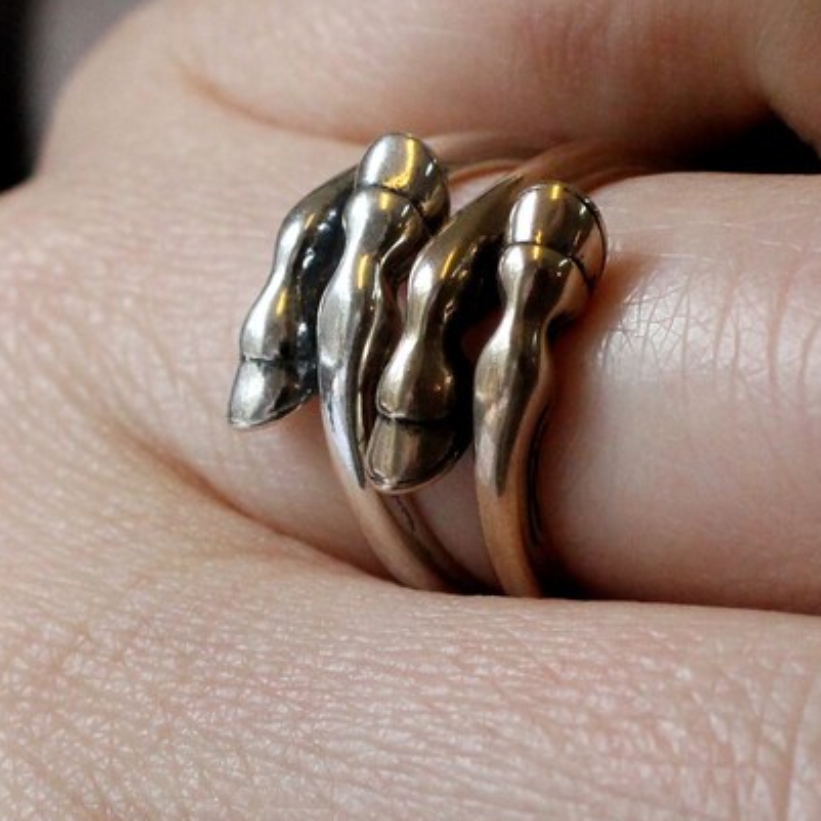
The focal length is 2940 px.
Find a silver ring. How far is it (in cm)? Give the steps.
Pixel: (414, 330)
Endpoints: (406, 584), (451, 150)
Span in the image = √((451 − 406)² + (584 − 150)²) = 436 px
Physical span ≈ 1.9 cm
Depth = focal length × physical span ÷ span in the image = 2940 × 1.9 ÷ 436 = 12.8 cm
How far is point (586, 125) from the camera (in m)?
0.142
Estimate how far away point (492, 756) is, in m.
0.122
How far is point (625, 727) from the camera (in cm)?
12.0
